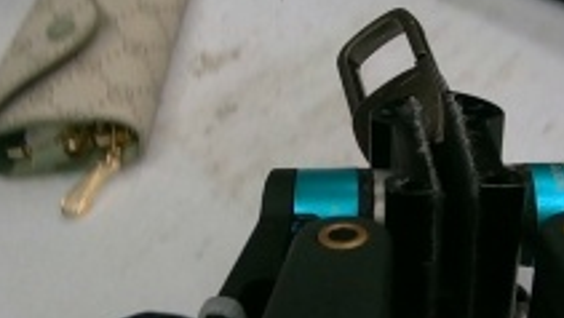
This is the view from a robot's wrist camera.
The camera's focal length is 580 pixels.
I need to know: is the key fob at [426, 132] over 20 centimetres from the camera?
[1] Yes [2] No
2
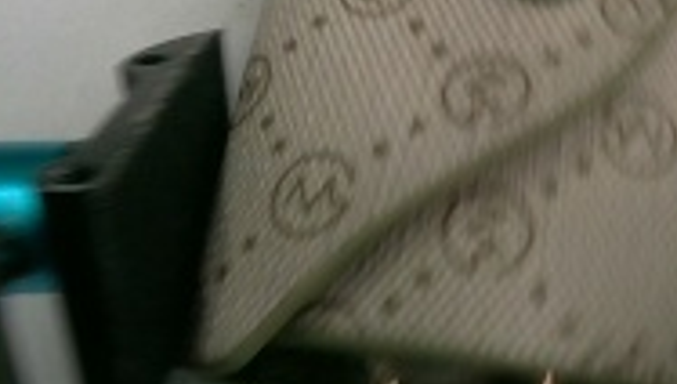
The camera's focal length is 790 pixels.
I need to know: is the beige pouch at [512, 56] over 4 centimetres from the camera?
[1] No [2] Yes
2
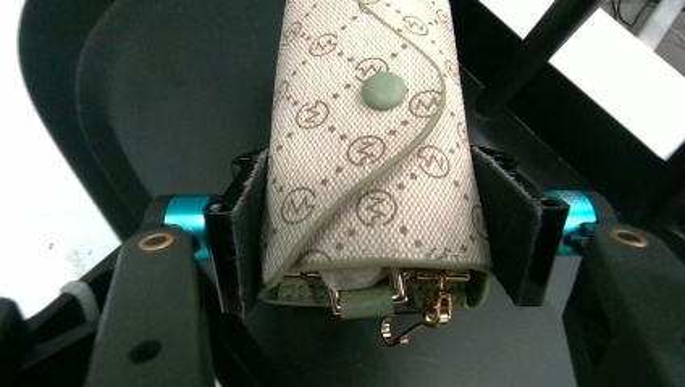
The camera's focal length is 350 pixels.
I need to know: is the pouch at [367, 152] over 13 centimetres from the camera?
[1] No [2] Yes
1
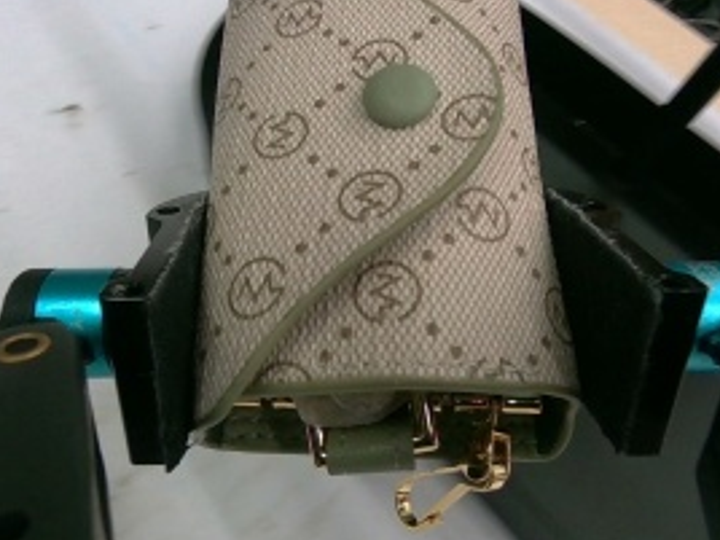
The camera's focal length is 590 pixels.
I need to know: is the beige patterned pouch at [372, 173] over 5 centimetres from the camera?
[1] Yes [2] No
1
